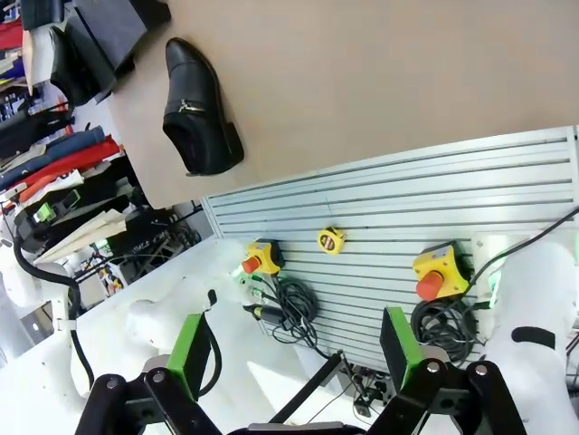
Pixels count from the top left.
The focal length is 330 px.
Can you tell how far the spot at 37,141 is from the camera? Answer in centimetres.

about 148.3 cm

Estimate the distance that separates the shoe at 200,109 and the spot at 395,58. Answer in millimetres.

about 322 mm

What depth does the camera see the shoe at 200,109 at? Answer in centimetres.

about 50.6 cm

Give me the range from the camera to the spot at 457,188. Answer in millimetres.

about 480 mm

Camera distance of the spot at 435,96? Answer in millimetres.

about 316 mm

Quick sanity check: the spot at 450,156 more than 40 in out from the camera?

no

